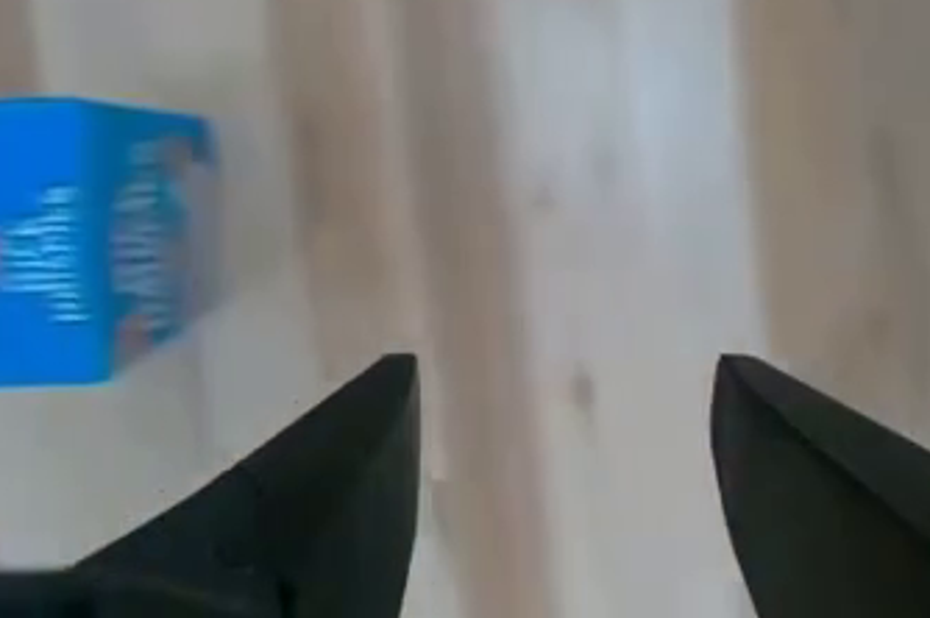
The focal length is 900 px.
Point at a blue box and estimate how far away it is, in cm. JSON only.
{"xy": [45, 243], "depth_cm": 22.0}
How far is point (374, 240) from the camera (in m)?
0.343
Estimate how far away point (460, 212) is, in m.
0.343
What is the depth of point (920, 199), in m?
0.348
